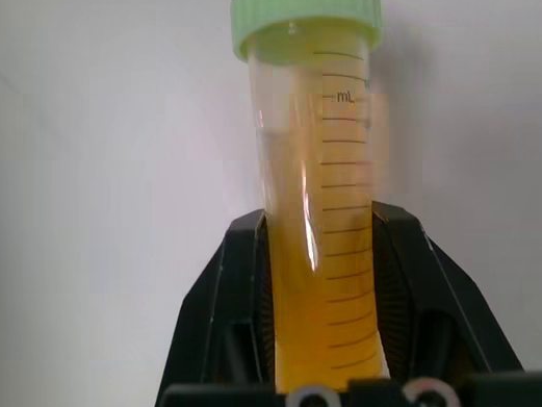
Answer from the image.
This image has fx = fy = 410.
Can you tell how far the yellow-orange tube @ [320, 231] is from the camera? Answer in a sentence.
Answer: Seen from the camera, the yellow-orange tube @ [320, 231] lies at a depth of 8.8 cm.
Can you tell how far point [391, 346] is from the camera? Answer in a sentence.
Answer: Seen from the camera, point [391, 346] lies at a depth of 7.8 cm.
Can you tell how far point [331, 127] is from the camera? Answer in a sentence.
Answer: Seen from the camera, point [331, 127] lies at a depth of 8.7 cm.
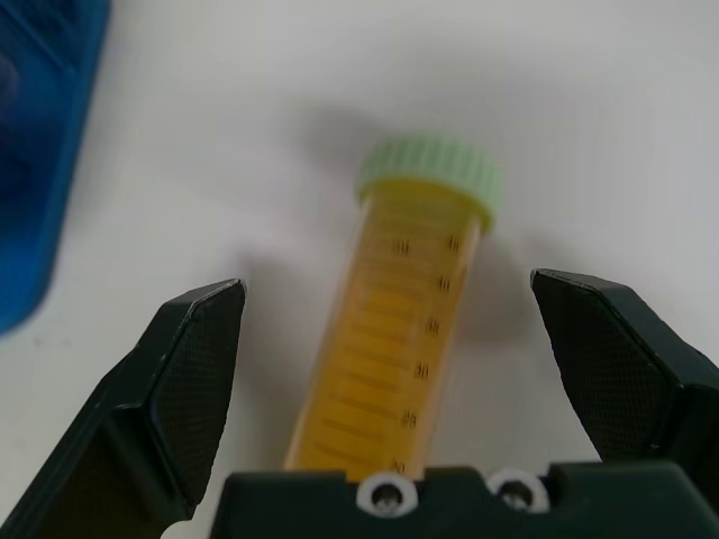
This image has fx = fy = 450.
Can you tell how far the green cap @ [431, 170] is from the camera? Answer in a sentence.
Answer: Seen from the camera, the green cap @ [431, 170] lies at a depth of 9.7 cm.
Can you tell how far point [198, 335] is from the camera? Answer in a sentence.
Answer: Seen from the camera, point [198, 335] lies at a depth of 7.5 cm.
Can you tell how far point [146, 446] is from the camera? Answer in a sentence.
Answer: Seen from the camera, point [146, 446] lies at a depth of 6.1 cm.
